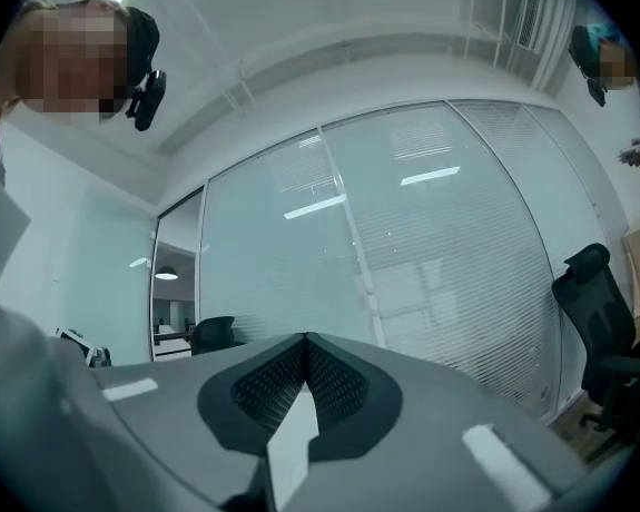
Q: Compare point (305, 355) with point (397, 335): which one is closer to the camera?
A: point (305, 355)
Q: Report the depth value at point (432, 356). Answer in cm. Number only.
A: 59.4
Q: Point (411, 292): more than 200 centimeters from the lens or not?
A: No.
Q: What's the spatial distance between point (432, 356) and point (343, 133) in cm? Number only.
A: 137.4
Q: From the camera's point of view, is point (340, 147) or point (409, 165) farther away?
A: point (340, 147)
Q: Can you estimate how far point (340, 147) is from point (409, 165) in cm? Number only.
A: 44.2
